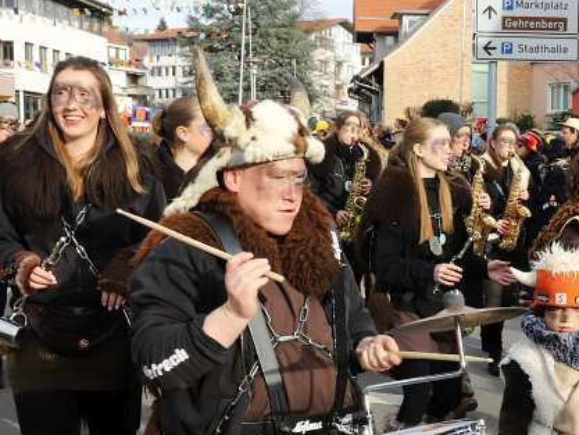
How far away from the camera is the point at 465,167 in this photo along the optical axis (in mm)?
10279

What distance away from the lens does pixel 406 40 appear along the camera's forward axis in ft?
172

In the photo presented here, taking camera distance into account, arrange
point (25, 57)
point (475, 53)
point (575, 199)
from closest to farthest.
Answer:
point (575, 199), point (475, 53), point (25, 57)

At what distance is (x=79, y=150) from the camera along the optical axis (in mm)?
4239

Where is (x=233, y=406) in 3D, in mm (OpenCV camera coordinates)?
(-153, 521, 2910)

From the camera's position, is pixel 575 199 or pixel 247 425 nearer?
pixel 247 425

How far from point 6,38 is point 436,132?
5933 cm

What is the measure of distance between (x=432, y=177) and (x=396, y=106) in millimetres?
46478

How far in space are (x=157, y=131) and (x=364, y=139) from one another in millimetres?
3339

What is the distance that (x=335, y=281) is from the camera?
3184 millimetres

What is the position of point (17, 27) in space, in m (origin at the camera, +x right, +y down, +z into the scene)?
(-15.21, -10.62, 63.34)

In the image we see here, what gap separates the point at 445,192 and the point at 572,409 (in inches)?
128

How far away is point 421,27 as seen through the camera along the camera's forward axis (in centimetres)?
5248

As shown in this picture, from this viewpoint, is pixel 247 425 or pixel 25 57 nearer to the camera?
pixel 247 425

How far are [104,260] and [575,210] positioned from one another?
7.03 feet

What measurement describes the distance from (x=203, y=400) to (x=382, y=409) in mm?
4227

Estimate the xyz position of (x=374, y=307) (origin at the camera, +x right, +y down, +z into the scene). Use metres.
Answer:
(0.52, 0.56, 6.51)

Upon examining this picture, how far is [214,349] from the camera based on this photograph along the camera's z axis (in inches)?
110

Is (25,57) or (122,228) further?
(25,57)

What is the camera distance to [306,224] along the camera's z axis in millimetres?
3183

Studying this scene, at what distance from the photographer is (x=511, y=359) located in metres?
3.86

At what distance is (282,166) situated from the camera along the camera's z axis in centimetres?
308

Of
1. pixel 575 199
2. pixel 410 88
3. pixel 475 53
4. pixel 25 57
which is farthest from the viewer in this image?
pixel 25 57
